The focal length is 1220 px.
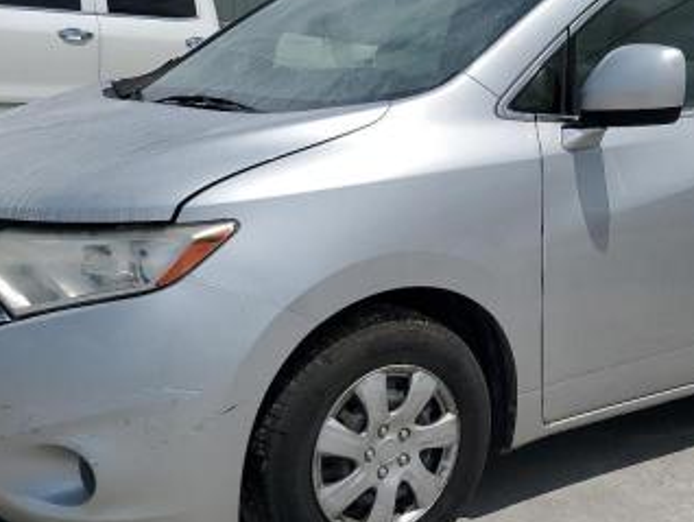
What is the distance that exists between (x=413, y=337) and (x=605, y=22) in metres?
1.23

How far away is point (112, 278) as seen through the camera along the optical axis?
2950mm

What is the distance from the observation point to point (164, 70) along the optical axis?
4.49 m

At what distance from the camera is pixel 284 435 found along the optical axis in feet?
10.0

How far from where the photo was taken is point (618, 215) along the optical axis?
3626mm

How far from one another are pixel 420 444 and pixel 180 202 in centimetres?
94

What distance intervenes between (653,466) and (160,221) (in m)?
2.14

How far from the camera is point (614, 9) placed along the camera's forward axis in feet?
12.3

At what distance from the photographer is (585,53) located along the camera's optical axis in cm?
365

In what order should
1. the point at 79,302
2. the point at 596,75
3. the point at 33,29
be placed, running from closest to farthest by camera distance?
1. the point at 79,302
2. the point at 596,75
3. the point at 33,29

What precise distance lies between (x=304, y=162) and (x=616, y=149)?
3.49 ft

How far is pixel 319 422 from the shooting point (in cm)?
311

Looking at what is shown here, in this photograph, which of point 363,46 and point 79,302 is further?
point 363,46

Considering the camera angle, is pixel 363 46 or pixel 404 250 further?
pixel 363 46

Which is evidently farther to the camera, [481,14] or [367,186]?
[481,14]

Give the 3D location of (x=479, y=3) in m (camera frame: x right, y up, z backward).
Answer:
(0.41, 0.80, -3.78)

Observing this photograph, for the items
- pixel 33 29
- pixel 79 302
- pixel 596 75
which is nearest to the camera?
pixel 79 302

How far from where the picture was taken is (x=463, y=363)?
3336 millimetres

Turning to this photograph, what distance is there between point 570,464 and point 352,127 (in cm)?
164

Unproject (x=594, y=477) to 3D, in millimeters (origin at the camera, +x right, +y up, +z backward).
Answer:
(850, -743, -4103)

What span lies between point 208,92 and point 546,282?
1.26 m

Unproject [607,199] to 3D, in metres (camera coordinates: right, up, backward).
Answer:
(0.78, 0.19, -3.61)

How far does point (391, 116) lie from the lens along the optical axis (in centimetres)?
331
